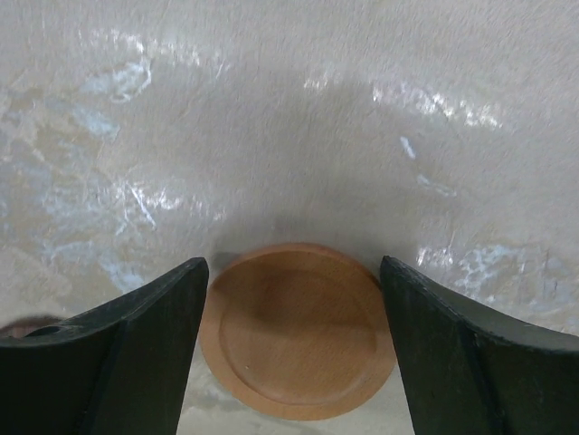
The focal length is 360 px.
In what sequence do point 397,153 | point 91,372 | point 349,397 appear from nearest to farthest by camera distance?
point 91,372, point 397,153, point 349,397

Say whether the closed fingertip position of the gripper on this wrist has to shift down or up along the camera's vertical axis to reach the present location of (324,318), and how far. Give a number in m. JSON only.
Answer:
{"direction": "down", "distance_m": 0.023}

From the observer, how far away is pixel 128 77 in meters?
0.14

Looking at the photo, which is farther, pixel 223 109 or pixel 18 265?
pixel 18 265

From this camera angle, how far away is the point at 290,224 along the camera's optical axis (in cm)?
15.1

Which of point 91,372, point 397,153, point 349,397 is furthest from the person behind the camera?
point 349,397

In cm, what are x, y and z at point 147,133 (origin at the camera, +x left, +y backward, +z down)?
(6.1, -14.6, -3.7)

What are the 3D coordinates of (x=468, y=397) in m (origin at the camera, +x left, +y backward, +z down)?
(-0.037, -0.075, 0.037)

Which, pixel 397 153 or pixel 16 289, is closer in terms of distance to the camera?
pixel 397 153

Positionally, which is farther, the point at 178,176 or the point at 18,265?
the point at 18,265

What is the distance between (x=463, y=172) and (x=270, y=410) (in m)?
0.14

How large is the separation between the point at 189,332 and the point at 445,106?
12.4 centimetres

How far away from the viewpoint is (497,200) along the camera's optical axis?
0.456ft

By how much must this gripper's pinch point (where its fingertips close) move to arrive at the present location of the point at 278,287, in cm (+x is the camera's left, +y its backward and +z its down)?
(0.6, -0.2, 0.9)

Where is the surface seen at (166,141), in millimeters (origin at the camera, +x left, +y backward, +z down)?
(54, -146, -33)

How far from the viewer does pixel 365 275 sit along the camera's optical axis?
14.7 centimetres

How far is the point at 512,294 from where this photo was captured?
149 mm

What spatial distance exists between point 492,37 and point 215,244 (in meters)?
0.13

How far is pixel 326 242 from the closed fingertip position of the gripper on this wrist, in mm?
17

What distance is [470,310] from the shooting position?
0.09 m

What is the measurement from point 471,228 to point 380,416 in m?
0.10

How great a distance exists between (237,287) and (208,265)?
1.8cm

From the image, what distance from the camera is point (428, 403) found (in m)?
0.10

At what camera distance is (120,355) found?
0.08 meters

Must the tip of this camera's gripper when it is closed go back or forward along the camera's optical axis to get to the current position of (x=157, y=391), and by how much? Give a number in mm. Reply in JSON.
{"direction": "back", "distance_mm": 52}

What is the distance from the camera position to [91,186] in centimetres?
15.5
